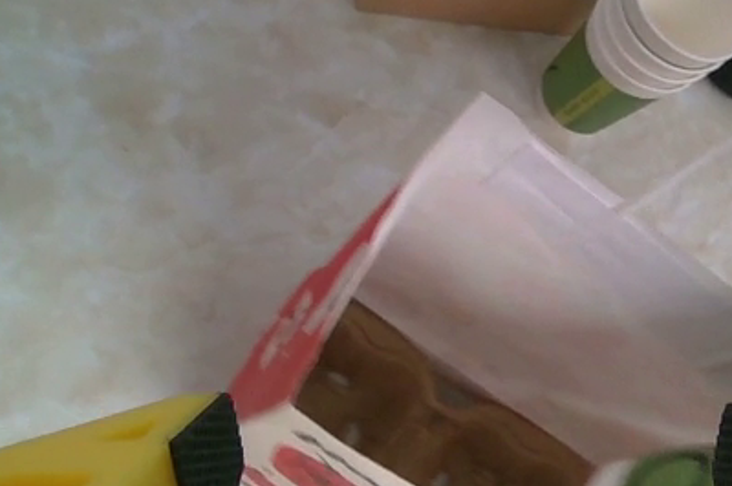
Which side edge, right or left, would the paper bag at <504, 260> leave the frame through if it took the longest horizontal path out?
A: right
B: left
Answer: B
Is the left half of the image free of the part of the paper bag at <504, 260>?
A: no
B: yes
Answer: B
